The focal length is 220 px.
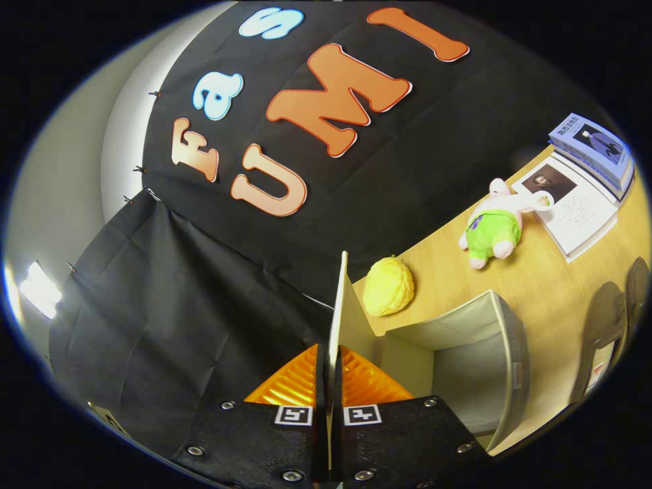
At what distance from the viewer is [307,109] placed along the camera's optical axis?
55.9 centimetres

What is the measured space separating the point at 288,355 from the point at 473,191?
1144 mm

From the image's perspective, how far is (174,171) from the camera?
34.31 inches

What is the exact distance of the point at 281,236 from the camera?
0.991 m

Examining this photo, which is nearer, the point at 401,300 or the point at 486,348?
the point at 486,348

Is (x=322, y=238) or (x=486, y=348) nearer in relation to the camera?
(x=486, y=348)

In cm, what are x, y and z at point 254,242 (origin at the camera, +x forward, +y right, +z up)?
(107.5, -35.8, 1.2)

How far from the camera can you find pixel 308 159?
692 millimetres

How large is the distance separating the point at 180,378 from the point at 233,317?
17.96 inches

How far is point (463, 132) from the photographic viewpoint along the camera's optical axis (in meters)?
0.470

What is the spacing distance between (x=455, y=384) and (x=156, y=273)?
1.224 m

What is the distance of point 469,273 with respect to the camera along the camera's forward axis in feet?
1.467

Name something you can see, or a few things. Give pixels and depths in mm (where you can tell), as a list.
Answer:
- storage box (486, 353): 265 mm
- plush toy (495, 229): 321 mm
- desk (540, 285)
- yellow ball (388, 286): 565 mm
- shoes (608, 319)

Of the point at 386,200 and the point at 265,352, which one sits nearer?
the point at 386,200

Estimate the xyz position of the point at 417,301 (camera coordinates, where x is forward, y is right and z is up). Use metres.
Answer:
(0.552, 0.249, -0.177)

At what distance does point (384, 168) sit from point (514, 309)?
567 millimetres

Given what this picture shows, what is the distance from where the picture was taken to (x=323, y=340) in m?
1.112

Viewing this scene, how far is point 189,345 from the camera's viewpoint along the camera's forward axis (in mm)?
762
